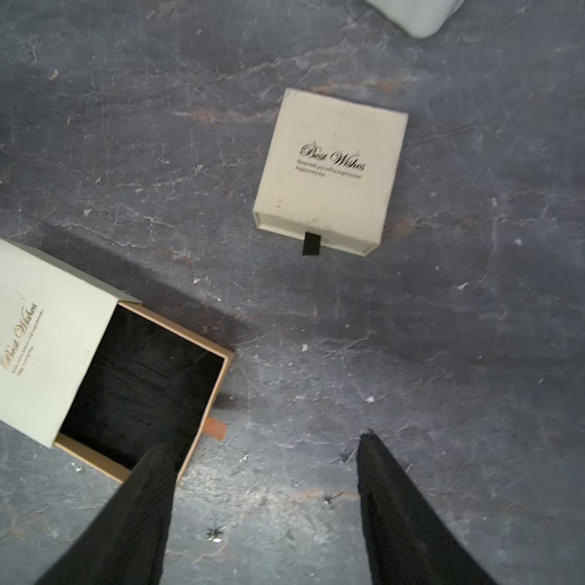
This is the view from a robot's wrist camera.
Prompt: Need the left-right offset of the small shut cream box at column 331, row 172 wrt the fingertips. (Unit: mm) Use signs: + is right.
Response: +42

Prompt: How far do the fingertips need to slide left or right to match up with the earring at column 215, row 536 in mm? Positive means right.
Response: -30

Prompt: How far ahead of your fingertips is the small shut cream box at column 331, row 172, counting only the way the gripper faces in mm?
Response: 148

Prompt: How far forward along the tool axis does the black-lined drawer at column 148, row 385 sit relative to the gripper's fingertips in mm?
Response: 99

